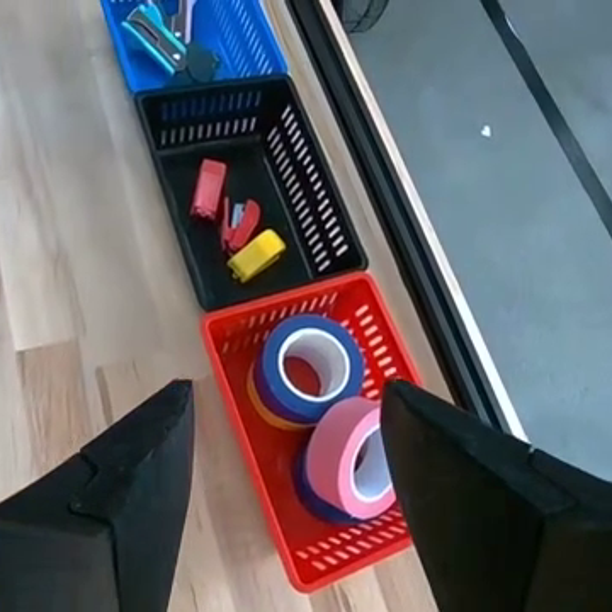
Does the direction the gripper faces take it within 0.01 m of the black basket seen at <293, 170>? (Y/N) N.
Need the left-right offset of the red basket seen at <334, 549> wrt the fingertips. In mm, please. 42 right
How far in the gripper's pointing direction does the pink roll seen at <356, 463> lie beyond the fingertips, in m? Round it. 0.15
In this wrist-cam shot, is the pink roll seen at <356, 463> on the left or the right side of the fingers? right
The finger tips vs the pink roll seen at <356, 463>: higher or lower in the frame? Higher.
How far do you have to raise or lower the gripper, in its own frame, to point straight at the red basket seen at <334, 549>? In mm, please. 180 down
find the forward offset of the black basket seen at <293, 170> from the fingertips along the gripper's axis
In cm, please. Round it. 31
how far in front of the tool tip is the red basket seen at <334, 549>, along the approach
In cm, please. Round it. 14
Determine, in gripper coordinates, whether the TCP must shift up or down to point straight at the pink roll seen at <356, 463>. down
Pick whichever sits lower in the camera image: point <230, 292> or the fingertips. The fingertips.
